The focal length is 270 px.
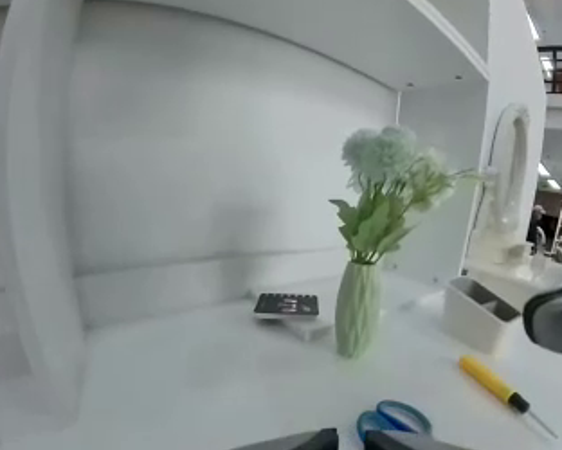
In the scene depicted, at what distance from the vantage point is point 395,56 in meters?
0.509

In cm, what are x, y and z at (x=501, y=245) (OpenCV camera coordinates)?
(96.3, 4.2, 96.2)

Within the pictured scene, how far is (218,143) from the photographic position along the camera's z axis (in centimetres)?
49.5

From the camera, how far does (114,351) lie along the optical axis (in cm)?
33.2

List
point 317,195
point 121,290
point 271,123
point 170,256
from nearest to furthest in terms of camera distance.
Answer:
1. point 121,290
2. point 170,256
3. point 271,123
4. point 317,195

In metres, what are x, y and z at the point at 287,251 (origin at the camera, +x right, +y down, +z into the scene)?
(0.012, 0.054, 0.584)

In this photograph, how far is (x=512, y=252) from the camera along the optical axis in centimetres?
102.8

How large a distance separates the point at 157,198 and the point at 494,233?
1393 mm

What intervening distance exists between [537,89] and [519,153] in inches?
26.33

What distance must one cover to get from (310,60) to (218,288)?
0.492m

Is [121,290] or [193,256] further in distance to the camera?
[193,256]

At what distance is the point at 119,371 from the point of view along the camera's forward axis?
291 millimetres

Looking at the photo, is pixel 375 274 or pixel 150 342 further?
pixel 150 342

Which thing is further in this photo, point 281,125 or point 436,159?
point 281,125

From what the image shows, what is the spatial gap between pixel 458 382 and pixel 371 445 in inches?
10.76

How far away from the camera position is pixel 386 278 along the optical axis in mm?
643

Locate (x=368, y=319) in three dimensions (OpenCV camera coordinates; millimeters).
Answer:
(103, 112, 300)

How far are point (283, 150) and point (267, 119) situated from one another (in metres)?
0.066

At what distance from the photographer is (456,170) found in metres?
0.544

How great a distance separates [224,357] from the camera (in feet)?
1.072

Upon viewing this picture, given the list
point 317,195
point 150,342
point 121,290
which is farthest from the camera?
point 317,195

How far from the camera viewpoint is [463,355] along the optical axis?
279 millimetres

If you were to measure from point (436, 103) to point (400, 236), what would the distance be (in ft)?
1.618
